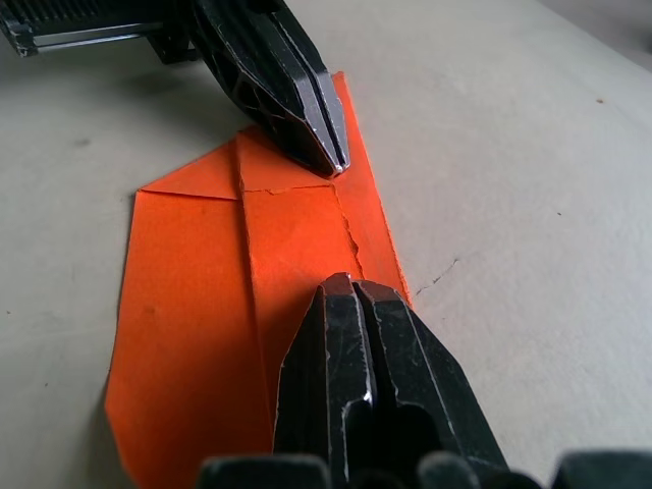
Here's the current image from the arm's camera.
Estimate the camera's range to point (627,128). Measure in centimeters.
17.2 centimeters
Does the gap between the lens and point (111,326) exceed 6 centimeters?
yes
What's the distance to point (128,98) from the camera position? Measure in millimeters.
141 millimeters
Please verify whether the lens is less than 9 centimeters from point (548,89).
no
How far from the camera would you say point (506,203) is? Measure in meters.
0.136 meters
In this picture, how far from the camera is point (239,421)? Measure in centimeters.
8.6 centimeters
